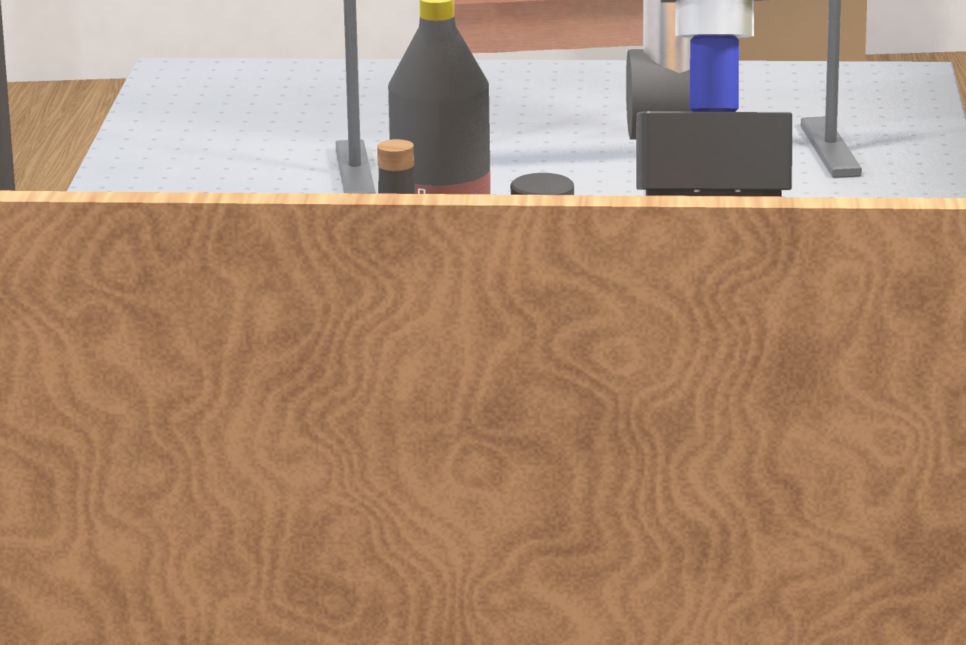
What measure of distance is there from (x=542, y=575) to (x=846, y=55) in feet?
10.30

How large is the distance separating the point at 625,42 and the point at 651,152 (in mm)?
653

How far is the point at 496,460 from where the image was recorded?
207.7 cm

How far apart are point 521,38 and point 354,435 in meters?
1.15

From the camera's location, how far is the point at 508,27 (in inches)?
123.93

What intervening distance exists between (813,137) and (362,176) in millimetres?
477

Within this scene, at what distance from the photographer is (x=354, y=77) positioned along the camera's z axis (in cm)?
313.2

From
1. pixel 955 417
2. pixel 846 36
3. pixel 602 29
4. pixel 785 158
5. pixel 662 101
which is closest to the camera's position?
pixel 955 417

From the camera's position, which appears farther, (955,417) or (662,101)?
(662,101)

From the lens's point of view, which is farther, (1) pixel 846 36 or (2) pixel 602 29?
(1) pixel 846 36

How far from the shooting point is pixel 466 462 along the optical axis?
2079mm

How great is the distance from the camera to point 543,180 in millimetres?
2740

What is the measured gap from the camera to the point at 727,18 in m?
2.52

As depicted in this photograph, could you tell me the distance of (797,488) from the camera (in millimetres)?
2071

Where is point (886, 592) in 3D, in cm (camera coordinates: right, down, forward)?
(27.2, 18.2, 209.7)

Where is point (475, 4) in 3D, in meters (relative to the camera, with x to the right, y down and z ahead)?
(-0.008, -0.321, 3.135)

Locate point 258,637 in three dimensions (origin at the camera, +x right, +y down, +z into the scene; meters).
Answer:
(-0.154, 0.216, 2.139)

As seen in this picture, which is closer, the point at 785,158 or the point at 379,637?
the point at 379,637

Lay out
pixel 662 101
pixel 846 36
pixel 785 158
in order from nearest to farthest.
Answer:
pixel 785 158
pixel 662 101
pixel 846 36

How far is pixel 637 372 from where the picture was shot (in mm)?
2046

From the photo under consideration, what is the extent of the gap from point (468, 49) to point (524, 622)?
722 mm

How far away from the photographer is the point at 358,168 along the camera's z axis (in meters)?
3.17

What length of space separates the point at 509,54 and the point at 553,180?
308.8 centimetres
